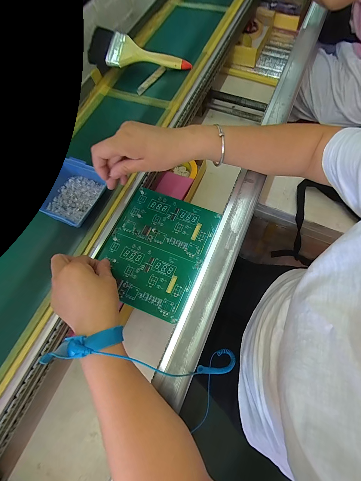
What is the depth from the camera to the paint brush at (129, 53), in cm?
51.2
